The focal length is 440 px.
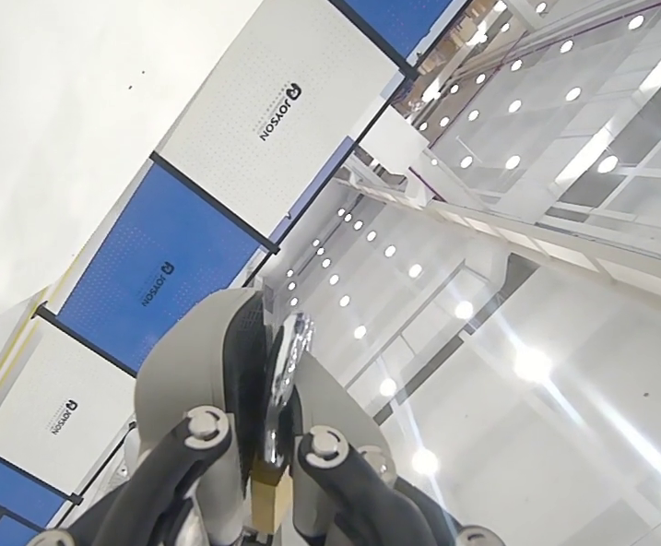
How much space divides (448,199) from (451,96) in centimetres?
328.3

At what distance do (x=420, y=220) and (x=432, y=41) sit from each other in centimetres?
777.0

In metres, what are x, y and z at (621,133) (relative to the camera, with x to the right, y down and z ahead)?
(4.950, -2.358, 8.281)

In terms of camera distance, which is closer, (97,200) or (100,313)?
(97,200)

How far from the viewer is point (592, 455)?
6718 mm

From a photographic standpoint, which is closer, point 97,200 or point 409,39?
point 97,200

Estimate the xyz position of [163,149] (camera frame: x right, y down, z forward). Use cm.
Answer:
(-118.1, -87.6, 314.8)

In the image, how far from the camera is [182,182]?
3210 mm

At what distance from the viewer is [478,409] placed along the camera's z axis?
26.929 feet

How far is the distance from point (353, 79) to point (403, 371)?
24.349 feet

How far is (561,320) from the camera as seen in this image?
798.6 centimetres

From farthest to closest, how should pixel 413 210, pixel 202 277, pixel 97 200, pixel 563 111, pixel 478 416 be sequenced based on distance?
pixel 413 210 > pixel 563 111 > pixel 478 416 > pixel 202 277 > pixel 97 200

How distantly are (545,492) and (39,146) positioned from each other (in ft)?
27.250

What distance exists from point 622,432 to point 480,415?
2203 mm

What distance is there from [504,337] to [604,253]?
230.9cm

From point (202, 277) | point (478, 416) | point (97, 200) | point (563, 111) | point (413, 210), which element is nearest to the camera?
point (97, 200)

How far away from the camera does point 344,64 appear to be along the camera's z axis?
306.4cm

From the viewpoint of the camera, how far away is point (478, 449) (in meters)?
7.872

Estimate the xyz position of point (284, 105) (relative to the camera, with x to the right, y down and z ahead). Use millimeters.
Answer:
(-315, -1115, 3111)

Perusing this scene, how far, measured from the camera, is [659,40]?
8029 mm

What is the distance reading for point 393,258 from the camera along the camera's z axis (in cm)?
1090.2

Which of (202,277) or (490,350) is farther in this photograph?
(490,350)

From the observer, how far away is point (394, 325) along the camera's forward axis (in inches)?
397.94
